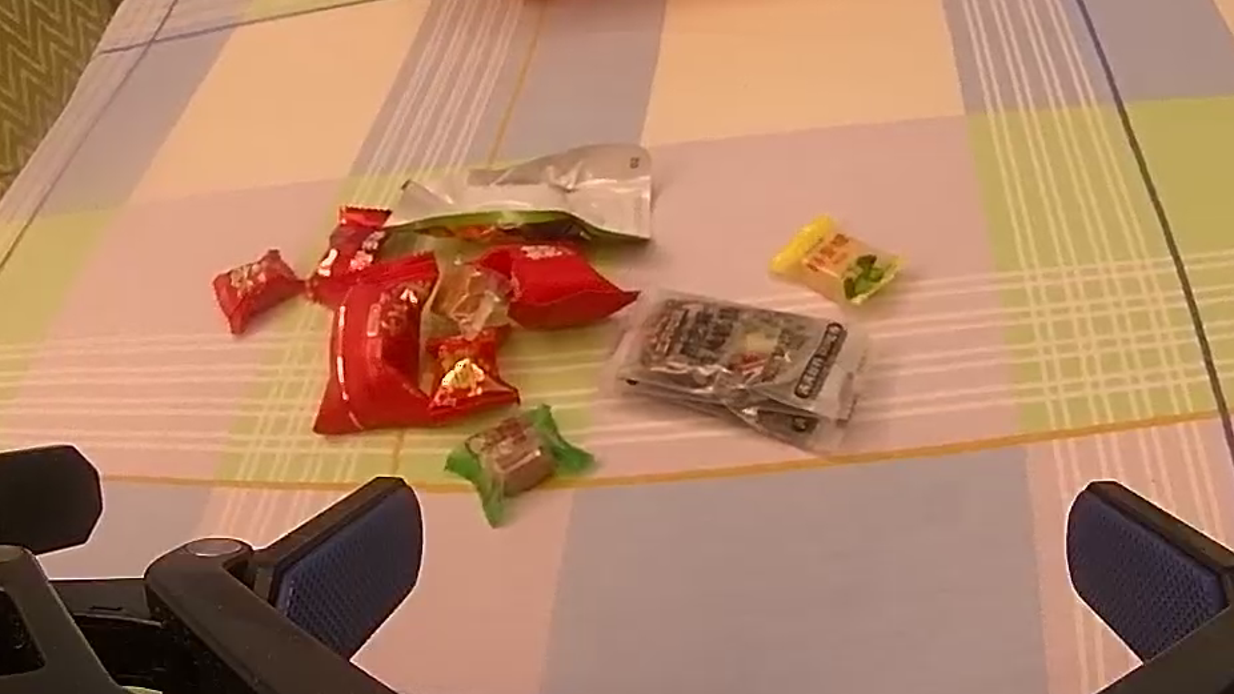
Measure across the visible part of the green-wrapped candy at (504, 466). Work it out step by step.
True size ≈ 3.6 cm
Edges: (473, 488), (560, 430)
Apparent size = √((560 - 473)² + (488 - 430)²) = 105 px
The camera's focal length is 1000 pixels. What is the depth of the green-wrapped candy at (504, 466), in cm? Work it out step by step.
Distance from the camera = focal length · true size / apparent size = 1000 · 3.6 / 105 = 34.3 cm
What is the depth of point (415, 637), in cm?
29.4
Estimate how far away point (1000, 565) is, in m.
0.290
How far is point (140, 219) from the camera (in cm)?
46.7
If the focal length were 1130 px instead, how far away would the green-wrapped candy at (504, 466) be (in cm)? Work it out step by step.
Distance from the camera = focal length · true size / apparent size = 1130 · 3.6 / 105 = 38.7 cm
